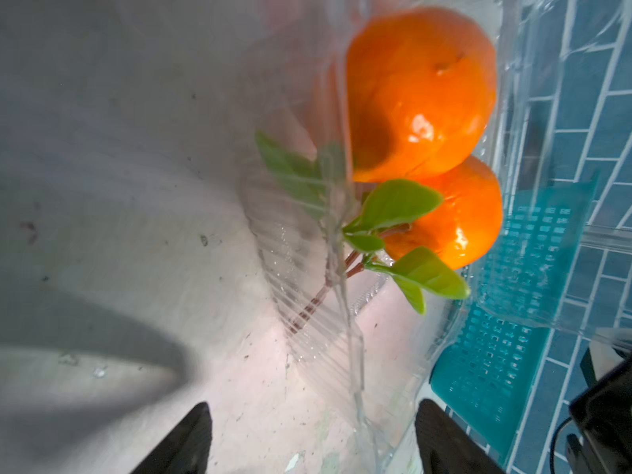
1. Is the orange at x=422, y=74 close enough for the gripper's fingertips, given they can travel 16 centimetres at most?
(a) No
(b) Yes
(b)
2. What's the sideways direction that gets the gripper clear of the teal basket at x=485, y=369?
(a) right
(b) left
(b)
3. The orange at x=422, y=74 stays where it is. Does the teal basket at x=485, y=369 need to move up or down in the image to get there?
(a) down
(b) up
(b)
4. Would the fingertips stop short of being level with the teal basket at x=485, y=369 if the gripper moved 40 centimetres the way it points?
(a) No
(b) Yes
(a)
